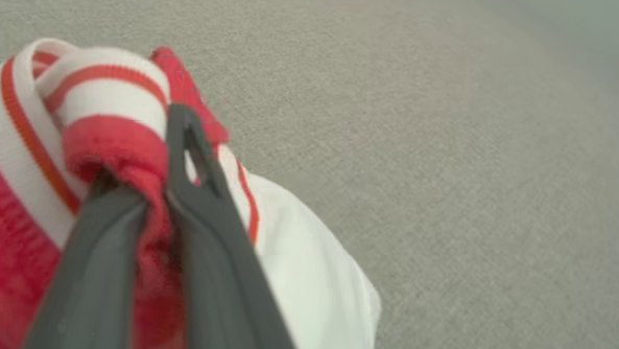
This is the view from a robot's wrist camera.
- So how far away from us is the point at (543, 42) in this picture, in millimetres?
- roughly 712 mm
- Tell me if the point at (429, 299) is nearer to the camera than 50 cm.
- yes
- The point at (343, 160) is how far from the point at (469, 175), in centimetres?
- roughly 10 cm
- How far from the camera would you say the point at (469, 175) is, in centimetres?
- roughly 36 cm
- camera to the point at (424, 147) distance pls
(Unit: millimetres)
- roughly 349 mm
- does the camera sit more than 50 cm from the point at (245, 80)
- no
